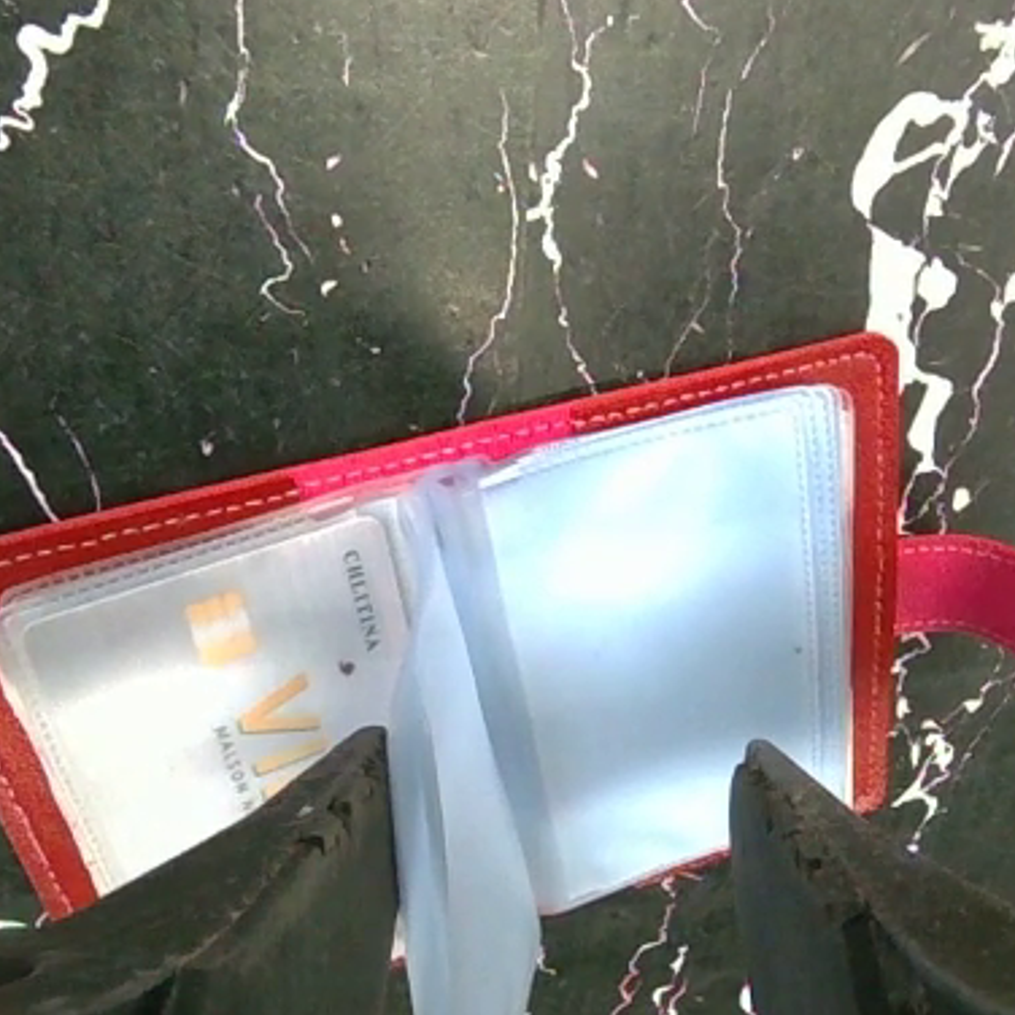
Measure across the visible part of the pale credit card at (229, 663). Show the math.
Actual size ≈ 5.9 cm
Endpoints: (40, 752), (398, 586)
Size in pixels = √((398 − 40)² + (752 − 586)²) = 395 px
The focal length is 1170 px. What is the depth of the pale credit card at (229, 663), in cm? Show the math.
Distance = focal length × actual size / size in pixels = 1170 × 5.9 / 395 = 17.5 cm
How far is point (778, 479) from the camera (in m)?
0.19
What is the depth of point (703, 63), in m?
0.17
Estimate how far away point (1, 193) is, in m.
0.15
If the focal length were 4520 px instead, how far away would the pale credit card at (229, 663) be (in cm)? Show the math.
Distance = focal length × actual size / size in pixels = 4520 × 5.9 / 395 = 67.5 cm
